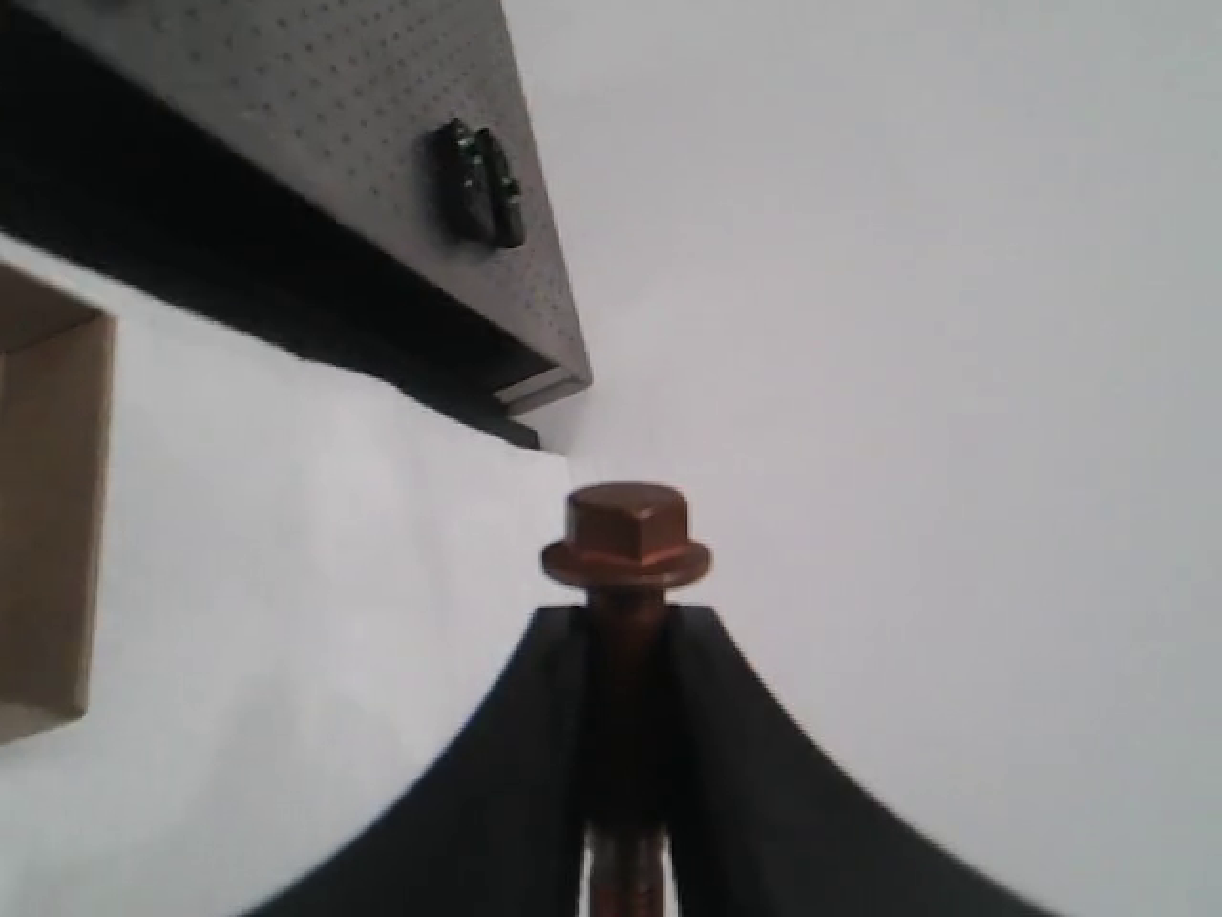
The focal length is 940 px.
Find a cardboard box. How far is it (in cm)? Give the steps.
Pixel: (58, 342)
Edges: (57, 291), (57, 725)
Span in the image = 725 − 291 = 434 px
Physical span ≈ 14.9 cm
Distance = focal length × physical span ÷ span in the image = 940 × 14.9 ÷ 434 = 32.3 cm
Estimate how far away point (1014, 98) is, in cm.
77.3
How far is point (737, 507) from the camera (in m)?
0.803
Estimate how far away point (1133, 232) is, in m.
0.714
